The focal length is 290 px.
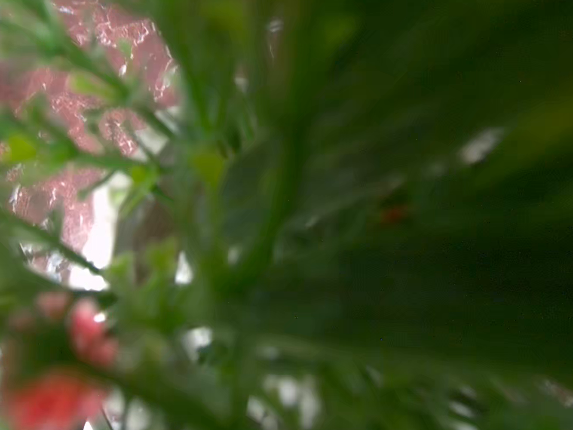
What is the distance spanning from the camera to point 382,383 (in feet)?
0.34

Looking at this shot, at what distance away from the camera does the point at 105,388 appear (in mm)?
89

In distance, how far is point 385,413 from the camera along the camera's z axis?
0.326 feet

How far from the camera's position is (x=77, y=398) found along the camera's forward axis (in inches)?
3.02

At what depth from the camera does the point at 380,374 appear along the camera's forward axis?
98 mm

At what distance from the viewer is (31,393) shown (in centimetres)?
6.8

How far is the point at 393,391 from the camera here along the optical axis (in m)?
0.10
